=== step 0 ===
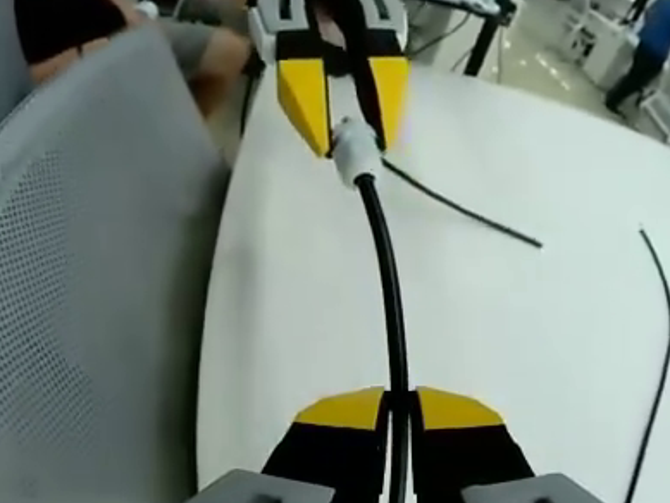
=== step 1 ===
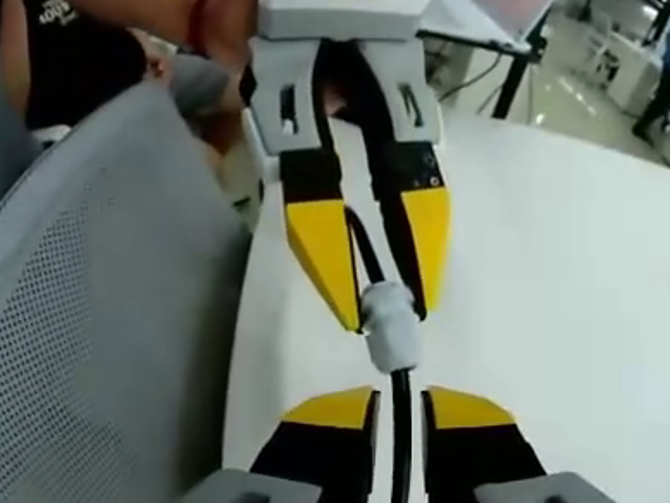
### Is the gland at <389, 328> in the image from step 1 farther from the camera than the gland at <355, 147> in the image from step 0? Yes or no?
no

